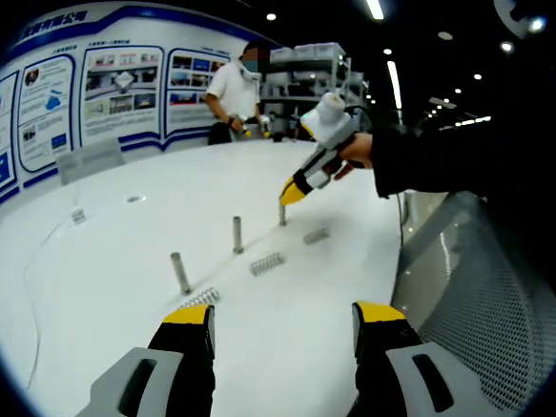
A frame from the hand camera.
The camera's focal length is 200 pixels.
how far past point (x=310, y=348) is point (x=133, y=131), depth-wise
A rough figure will do. about 57 in
how far past point (x=254, y=291) is point (x=364, y=206), depth-wise
A rough figure will do. about 10 in
how far past point (x=387, y=207) is point (x=245, y=65), depth-wise
A rough figure will do. about 32 in
What's the straight distance from point (x=162, y=201) over to point (x=245, y=65)? A rough figure will do. about 56 in
